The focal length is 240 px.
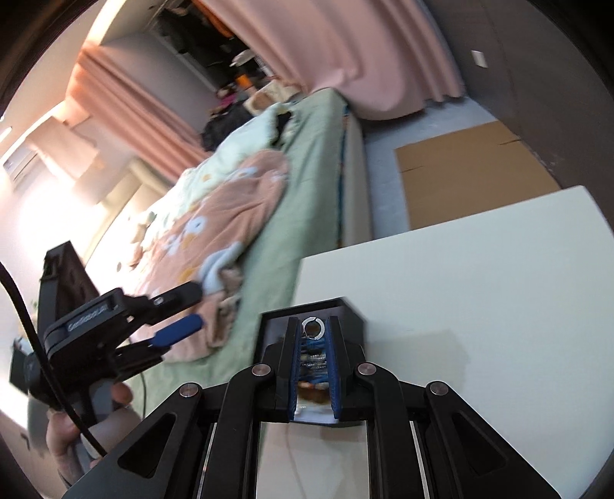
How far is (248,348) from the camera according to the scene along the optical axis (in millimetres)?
316

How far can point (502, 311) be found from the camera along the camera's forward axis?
15.8cm

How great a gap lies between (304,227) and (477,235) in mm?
293

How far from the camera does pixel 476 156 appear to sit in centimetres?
76.0

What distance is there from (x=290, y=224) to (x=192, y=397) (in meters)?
0.40

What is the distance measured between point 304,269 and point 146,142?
214.6 cm

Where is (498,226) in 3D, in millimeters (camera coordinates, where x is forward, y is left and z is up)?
(195, -204, 41)

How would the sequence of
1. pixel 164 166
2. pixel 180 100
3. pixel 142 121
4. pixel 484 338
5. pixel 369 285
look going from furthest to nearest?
pixel 164 166 > pixel 180 100 > pixel 142 121 > pixel 369 285 > pixel 484 338

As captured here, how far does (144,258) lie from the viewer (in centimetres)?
106.5

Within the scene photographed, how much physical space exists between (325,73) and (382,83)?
34.4 centimetres

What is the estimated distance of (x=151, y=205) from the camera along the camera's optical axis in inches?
73.16

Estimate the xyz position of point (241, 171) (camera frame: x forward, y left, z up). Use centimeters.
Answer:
(60.0, 19.2, 25.8)

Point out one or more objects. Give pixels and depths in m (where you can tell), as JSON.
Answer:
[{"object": "white desk", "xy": [480, 276], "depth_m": 0.188}, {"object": "small silver ring", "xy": [313, 327]}]

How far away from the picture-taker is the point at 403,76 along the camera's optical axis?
92.3cm

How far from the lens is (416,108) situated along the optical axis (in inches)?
43.25

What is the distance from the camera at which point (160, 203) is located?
1301 mm

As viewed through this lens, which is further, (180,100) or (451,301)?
(180,100)

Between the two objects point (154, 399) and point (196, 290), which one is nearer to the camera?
point (196, 290)
